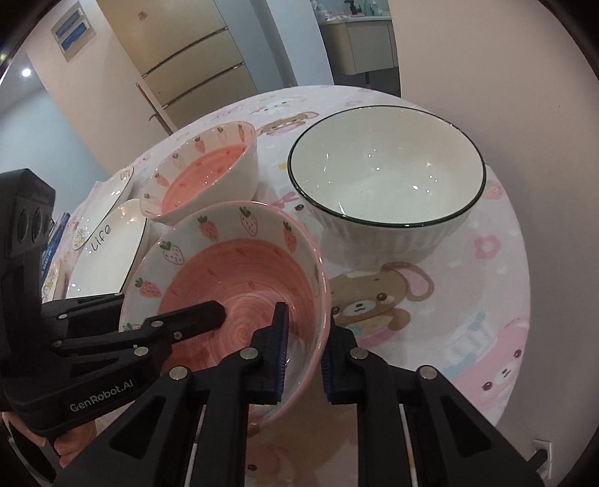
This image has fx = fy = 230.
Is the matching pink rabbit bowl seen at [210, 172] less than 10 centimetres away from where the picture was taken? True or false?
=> False
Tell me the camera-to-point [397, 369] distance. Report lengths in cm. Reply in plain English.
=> 7.1 centimetres from the camera.
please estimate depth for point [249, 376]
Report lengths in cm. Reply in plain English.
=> 7.0 centimetres, roughly.
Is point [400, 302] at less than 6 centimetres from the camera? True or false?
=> False
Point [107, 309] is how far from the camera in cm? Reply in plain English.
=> Around 11.2 centimetres.
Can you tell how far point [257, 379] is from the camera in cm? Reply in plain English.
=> Estimated at 6.9 centimetres.
